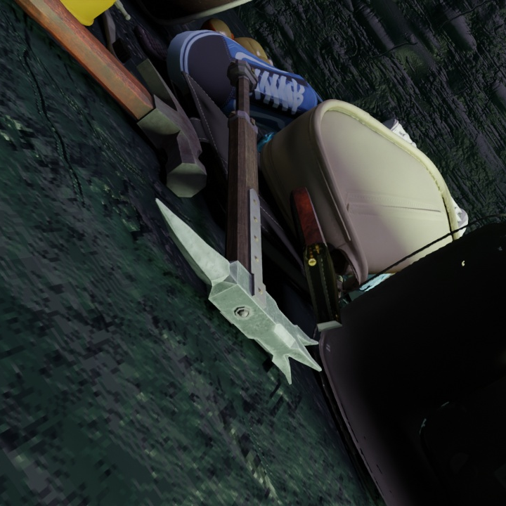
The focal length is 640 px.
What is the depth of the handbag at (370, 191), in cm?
67.0
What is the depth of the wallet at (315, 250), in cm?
49.5
